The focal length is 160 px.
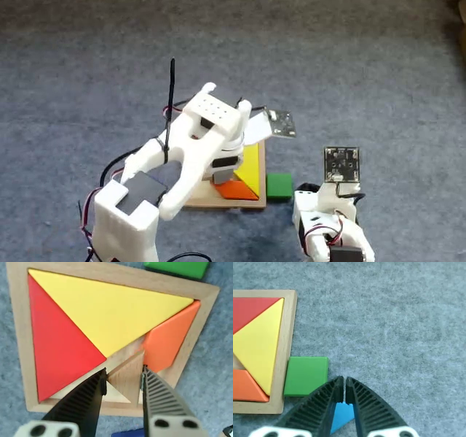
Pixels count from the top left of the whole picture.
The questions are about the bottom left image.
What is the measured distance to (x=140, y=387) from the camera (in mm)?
120

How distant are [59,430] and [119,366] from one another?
58mm

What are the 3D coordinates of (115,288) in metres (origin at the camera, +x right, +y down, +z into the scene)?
(-0.001, -0.035, 0.094)

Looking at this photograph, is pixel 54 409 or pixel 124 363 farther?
pixel 124 363

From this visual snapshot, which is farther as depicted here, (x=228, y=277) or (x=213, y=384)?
(x=213, y=384)

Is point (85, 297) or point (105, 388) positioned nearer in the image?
point (85, 297)

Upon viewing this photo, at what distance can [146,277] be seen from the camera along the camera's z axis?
94 mm

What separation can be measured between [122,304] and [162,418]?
0.066 metres

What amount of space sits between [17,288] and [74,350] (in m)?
0.048

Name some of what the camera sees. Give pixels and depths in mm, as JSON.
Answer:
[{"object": "yellow triangle", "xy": [109, 316], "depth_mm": 102}, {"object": "tray", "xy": [19, 341], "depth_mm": 106}, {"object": "red triangle", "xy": [62, 342], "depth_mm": 108}, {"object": "plain wooden triangle", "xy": [125, 379], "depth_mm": 117}]

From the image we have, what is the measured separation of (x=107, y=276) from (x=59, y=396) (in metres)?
0.105

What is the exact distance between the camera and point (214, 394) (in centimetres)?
16.0

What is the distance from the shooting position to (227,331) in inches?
4.94

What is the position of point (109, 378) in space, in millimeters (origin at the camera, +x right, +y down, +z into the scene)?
(-5, 21, 118)

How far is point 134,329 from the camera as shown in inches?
4.22

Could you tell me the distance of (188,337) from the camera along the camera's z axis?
0.116 m

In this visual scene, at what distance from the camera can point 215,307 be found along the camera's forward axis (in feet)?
0.378

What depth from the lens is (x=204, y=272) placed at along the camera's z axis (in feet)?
0.338
